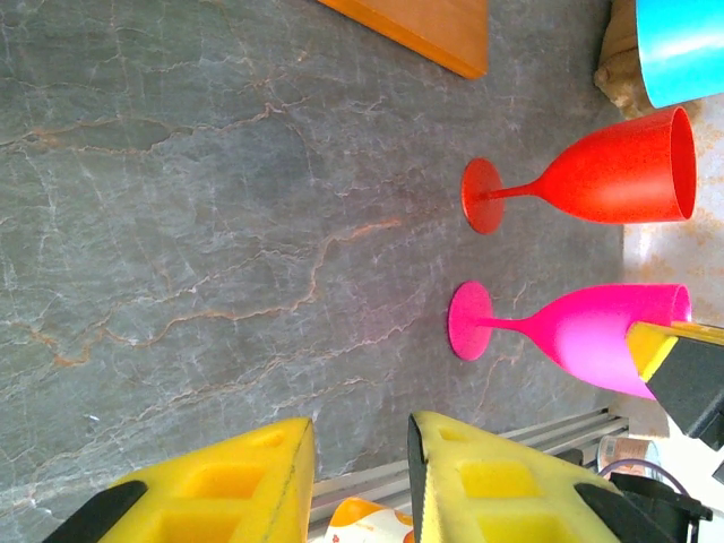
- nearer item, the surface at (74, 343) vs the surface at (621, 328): the surface at (74, 343)
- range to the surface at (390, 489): 36 cm
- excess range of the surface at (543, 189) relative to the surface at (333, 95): 7 cm
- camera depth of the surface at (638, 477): 44 cm
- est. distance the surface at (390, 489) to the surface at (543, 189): 28 cm
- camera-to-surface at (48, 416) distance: 20 cm
